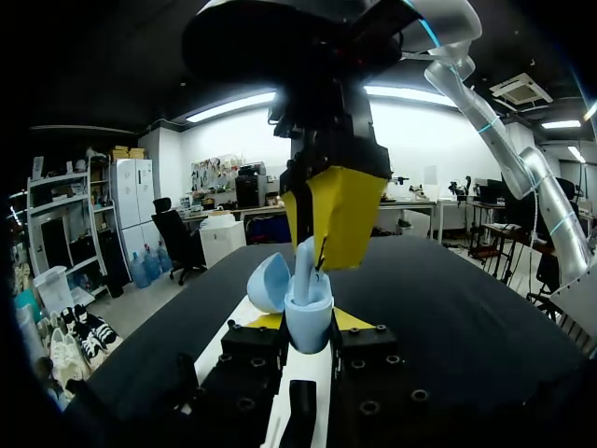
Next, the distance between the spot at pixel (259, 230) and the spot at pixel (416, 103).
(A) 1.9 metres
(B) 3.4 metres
(B)
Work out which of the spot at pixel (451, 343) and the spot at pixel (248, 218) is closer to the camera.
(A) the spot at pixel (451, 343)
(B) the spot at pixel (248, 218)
(A)
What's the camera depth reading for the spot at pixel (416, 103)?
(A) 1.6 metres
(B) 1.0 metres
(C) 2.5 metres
(C)
